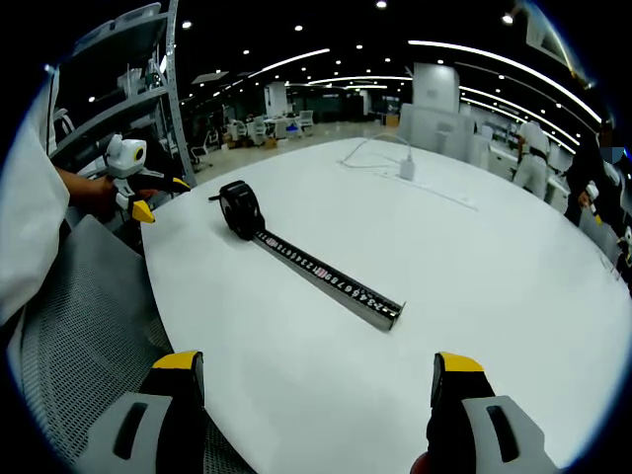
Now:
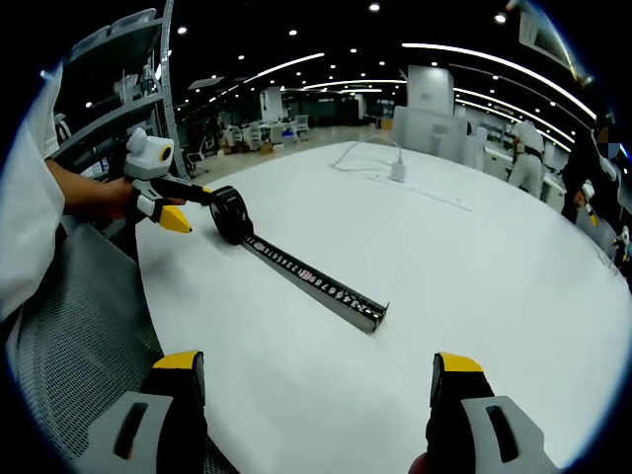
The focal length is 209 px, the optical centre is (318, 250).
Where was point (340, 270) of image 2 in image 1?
[354, 267]
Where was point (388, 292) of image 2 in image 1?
[402, 291]
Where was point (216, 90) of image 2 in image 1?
[220, 84]
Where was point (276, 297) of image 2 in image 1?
[291, 295]
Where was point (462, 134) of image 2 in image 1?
[468, 133]
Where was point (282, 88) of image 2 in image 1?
[287, 83]
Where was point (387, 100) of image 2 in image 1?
[392, 96]
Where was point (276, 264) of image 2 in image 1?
[290, 260]
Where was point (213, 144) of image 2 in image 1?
[217, 138]
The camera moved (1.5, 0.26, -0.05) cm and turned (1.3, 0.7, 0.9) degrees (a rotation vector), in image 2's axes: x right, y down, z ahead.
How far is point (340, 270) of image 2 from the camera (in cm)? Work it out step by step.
Same point in image 1: (354, 267)
Lens distortion: small
Without the rotation = (354, 267) rotated by (-1.3, -0.7, -0.9) degrees = (352, 271)
Disparity in x = 352 - 340 = 12 px
Pixels from centre = 352 - 318 = 34 px
Depth = (focal length × move right - pixels from centre × move ahead) / disparity = (209 × 1.5 - 34 × (-0.05)) / 12 = (313.5 - (-1.7)) / 12 = 315.2 / 12 = 26.3 cm
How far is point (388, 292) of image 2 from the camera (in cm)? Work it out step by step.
Same point in image 1: (402, 291)
Lens distortion: too large to triangulate
Depth ≈ 22.7 cm
